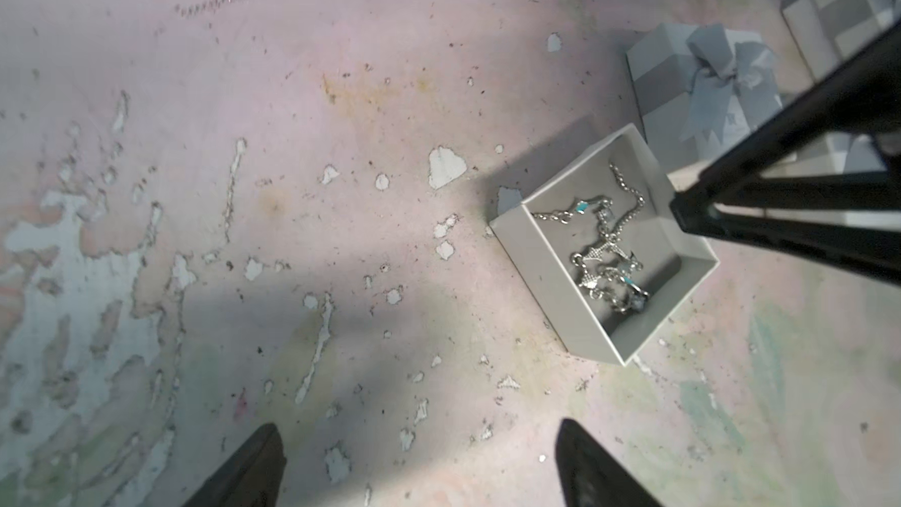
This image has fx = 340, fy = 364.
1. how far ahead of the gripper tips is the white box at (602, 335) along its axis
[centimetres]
The white box at (602, 335): 4.2 cm.
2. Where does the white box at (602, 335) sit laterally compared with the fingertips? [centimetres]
Roughly 7.4 cm to the right for the white box at (602, 335).
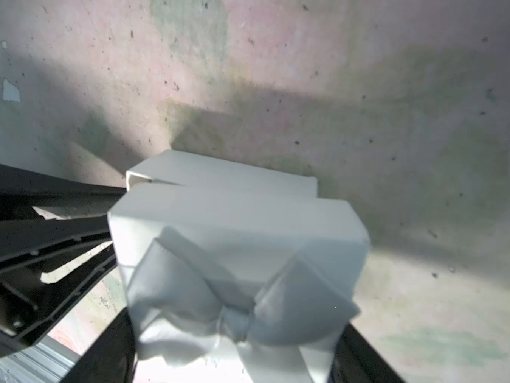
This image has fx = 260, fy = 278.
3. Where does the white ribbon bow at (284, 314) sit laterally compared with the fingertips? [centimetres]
Roughly 1.6 cm to the right for the white ribbon bow at (284, 314).
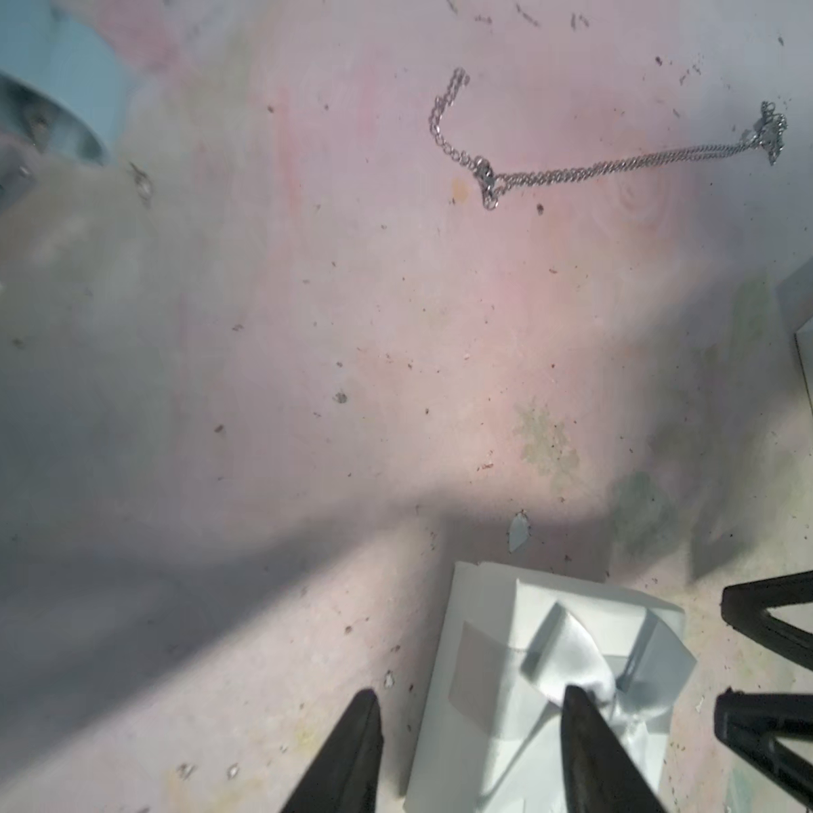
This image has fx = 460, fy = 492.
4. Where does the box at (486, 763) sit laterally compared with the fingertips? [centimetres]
Roughly 0.4 cm to the right for the box at (486, 763).
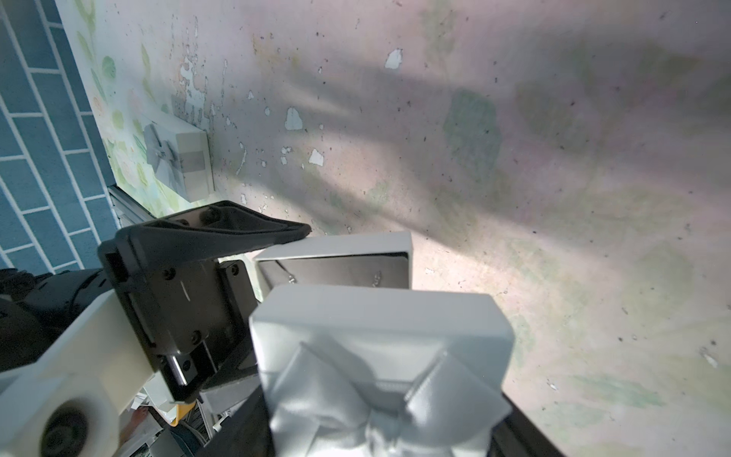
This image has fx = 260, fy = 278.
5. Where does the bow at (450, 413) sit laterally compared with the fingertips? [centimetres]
Roughly 2.0 cm to the right for the bow at (450, 413).
